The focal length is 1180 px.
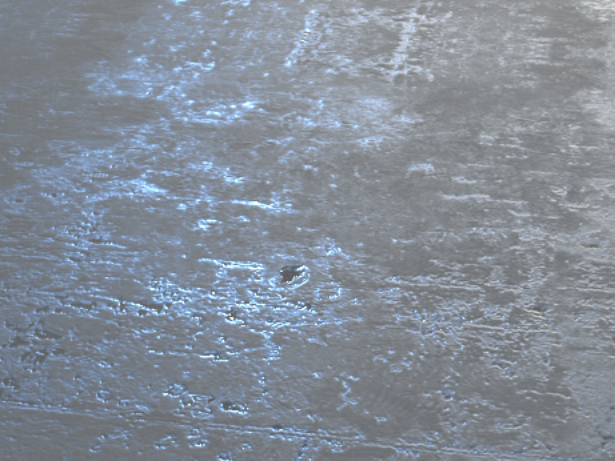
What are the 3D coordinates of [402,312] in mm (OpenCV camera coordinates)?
(175, 151, 2195)

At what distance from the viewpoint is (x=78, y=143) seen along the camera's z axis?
270 cm

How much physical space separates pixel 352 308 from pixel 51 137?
2.96 ft

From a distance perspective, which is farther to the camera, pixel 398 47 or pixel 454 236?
pixel 398 47

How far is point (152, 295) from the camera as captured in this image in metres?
2.30

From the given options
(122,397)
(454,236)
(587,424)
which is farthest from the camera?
(454,236)

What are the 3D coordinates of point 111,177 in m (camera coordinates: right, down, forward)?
(-0.42, -0.12, 2.59)

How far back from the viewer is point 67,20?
123 inches

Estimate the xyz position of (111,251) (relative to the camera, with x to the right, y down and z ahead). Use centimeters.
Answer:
(-38, 4, 241)

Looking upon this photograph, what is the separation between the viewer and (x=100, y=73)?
291 centimetres

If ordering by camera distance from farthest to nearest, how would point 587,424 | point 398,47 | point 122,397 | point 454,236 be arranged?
1. point 398,47
2. point 454,236
3. point 122,397
4. point 587,424

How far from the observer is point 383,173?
8.22ft

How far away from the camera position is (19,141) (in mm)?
2728

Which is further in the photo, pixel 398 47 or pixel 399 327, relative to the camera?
pixel 398 47

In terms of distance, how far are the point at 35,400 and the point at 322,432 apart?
20.1 inches

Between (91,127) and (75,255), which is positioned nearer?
(75,255)

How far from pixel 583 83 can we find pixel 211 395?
1162 millimetres

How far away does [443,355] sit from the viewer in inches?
82.9

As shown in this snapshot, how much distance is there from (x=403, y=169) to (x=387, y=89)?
30cm

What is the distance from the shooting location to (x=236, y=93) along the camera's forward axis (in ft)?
9.13

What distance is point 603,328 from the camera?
6.91ft

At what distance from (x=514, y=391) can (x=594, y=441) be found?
167mm

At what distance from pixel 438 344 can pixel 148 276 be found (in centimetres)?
59
